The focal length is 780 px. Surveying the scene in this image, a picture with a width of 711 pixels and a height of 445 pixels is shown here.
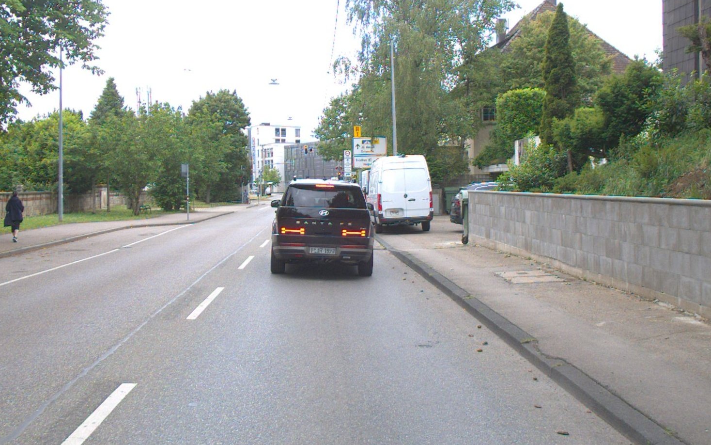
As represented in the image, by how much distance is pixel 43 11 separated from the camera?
2366 cm

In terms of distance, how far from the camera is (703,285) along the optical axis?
858cm

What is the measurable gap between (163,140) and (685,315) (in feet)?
135

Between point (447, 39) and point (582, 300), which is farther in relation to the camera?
point (447, 39)

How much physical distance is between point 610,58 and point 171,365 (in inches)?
1623

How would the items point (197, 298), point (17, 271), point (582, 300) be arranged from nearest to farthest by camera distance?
point (582, 300)
point (197, 298)
point (17, 271)

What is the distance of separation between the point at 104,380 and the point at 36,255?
645 inches

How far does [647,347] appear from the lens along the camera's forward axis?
7.20 m

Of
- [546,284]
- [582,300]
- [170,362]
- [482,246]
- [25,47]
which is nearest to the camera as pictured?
[170,362]

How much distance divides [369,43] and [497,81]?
8.12 metres

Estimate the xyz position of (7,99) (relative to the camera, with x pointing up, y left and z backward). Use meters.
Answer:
(4.07, 12.14, -26.81)

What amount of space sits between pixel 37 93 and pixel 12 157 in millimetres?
28269

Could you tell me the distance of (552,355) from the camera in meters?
7.08

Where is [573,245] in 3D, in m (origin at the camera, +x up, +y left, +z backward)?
(-0.35, -3.51, -12.72)

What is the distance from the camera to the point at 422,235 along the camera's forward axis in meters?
25.3

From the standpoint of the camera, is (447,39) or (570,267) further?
(447,39)

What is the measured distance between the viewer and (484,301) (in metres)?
10.4

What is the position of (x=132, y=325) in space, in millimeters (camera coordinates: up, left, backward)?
(-1089, 2461, -8627)

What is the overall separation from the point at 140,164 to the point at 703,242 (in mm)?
39757

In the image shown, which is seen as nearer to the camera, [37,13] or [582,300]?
[582,300]

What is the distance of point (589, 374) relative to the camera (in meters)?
6.32

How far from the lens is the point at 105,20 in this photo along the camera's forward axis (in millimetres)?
26541

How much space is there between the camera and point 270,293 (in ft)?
38.6
